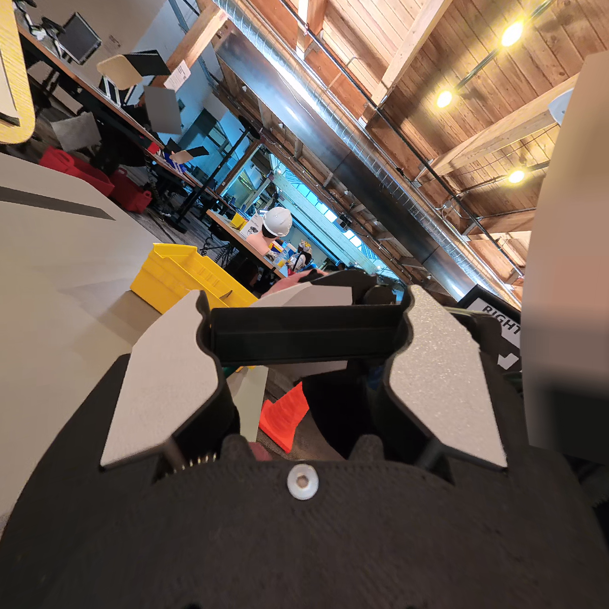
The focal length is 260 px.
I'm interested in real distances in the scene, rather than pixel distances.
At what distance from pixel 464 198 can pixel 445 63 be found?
1.981m

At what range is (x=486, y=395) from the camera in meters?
0.070

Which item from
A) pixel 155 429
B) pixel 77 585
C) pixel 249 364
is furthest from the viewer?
pixel 249 364

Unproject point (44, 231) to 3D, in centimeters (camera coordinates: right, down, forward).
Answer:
(-45.5, -12.8, 44.6)

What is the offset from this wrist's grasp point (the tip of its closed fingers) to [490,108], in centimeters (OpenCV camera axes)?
(196.4, -206.8, 256.0)

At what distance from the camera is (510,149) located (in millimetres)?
2891

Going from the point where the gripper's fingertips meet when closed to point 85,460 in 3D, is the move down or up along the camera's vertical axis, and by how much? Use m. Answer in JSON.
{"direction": "down", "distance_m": 0.044}

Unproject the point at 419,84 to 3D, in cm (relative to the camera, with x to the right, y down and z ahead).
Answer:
(137.3, -263.4, 305.9)

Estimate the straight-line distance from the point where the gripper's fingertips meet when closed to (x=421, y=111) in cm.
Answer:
436.4

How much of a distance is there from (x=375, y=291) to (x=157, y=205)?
171.67 inches

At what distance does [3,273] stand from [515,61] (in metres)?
3.594

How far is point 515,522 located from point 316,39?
4.158 metres

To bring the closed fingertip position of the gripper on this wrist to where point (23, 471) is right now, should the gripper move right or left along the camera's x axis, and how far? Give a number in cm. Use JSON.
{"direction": "left", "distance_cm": 21.7}

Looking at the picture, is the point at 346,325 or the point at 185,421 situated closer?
the point at 185,421

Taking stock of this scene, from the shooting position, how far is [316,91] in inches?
135.37

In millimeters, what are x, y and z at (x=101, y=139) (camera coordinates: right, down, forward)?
(-2208, -1792, 2773)

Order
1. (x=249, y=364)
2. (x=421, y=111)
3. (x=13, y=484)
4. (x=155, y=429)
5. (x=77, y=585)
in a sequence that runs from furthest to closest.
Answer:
(x=421, y=111) > (x=13, y=484) > (x=249, y=364) > (x=155, y=429) > (x=77, y=585)

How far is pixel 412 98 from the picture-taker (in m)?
3.286

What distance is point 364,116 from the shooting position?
12.018 feet

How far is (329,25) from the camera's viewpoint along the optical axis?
10.947ft

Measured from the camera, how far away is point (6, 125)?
254 millimetres

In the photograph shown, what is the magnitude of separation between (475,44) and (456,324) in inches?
141.61

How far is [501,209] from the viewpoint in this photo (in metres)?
3.747

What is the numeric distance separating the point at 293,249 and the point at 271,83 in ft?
11.628

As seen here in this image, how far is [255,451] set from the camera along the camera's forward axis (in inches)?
13.89

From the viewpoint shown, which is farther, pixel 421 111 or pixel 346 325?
pixel 421 111

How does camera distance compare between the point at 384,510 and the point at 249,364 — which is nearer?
the point at 384,510
